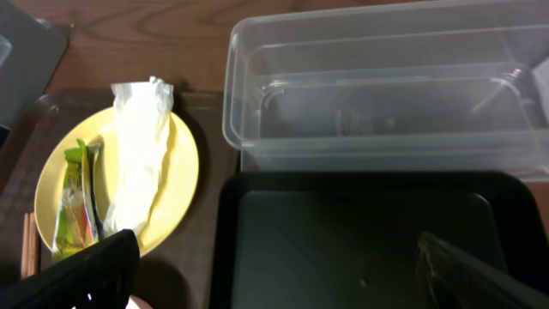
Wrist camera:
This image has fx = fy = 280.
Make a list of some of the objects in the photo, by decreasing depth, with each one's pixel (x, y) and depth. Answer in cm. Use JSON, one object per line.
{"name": "clear plastic container", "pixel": [440, 85], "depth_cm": 31.9}
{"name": "yellow plate", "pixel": [180, 166], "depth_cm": 31.1}
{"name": "white plastic bag", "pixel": [142, 110], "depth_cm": 30.7}
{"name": "wooden chopsticks", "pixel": [29, 266], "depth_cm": 28.8}
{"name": "green snack packet", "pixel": [76, 229], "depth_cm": 28.4}
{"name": "black plastic tray", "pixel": [284, 240], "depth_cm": 27.6}
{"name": "brown serving tray", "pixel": [177, 273], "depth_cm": 27.5}

